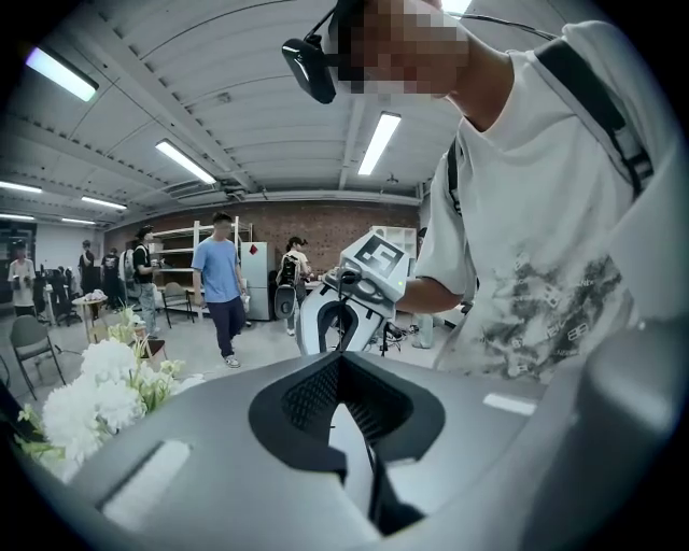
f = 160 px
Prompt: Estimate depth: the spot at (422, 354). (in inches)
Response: Roughly 75.2 in from the viewpoint.

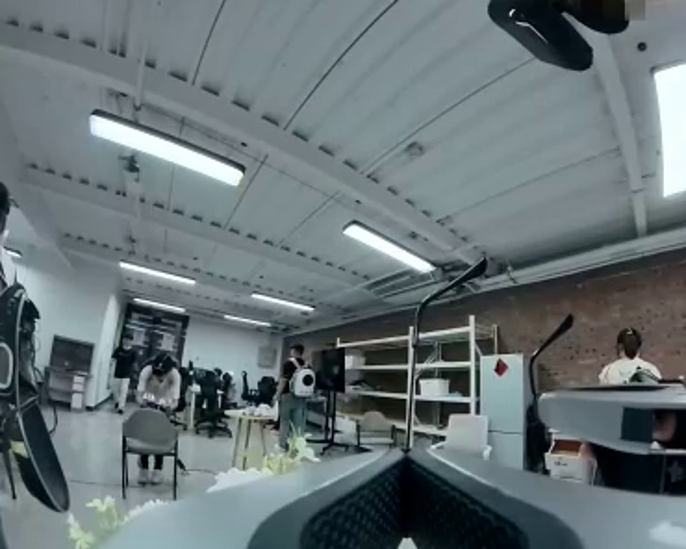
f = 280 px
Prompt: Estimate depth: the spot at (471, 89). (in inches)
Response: Roughly 61.7 in from the viewpoint.

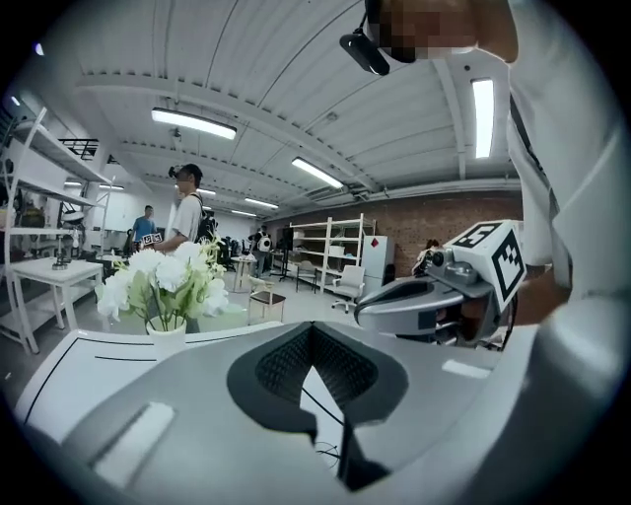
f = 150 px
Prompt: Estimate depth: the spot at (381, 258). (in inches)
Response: Roughly 112.6 in from the viewpoint.

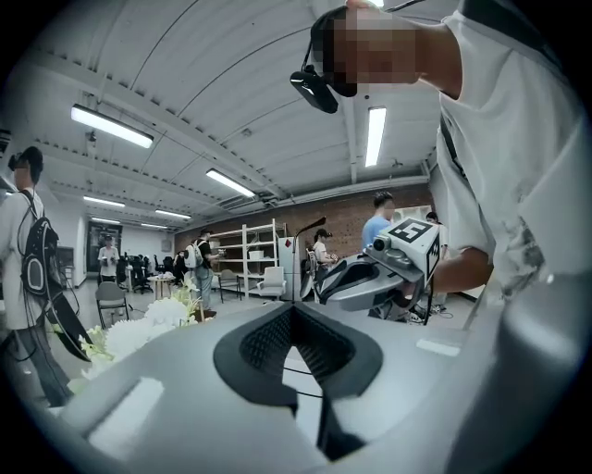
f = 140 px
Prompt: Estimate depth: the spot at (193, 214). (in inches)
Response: Roughly 181.7 in from the viewpoint.

